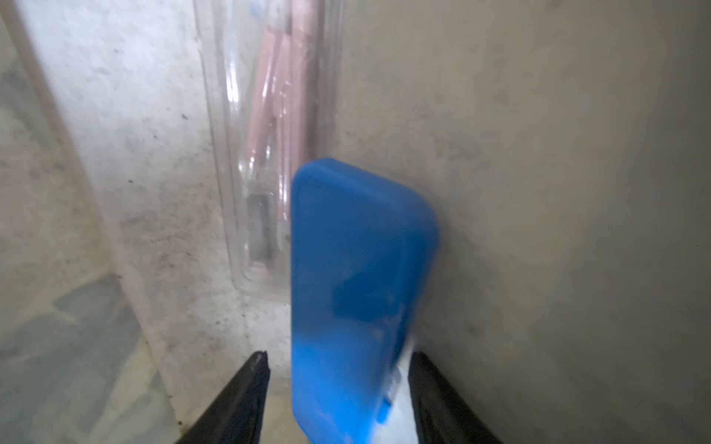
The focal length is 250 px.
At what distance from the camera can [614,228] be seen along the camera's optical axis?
0.054 m

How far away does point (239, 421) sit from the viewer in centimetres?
6.9

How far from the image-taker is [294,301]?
0.317 feet

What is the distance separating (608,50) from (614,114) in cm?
1.1

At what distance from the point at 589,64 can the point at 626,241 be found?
36 millimetres

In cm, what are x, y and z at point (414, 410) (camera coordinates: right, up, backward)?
(2.5, -6.3, -8.9)

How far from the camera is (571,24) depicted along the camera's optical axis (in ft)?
0.164

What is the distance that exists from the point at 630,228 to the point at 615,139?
1.8 cm

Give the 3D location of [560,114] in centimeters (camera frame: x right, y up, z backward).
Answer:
(4.7, 2.2, -5.5)

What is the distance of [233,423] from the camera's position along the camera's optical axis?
6.6 cm

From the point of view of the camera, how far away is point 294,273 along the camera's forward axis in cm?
9.2

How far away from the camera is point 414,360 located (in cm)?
9.0

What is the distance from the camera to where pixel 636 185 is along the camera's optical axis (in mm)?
51
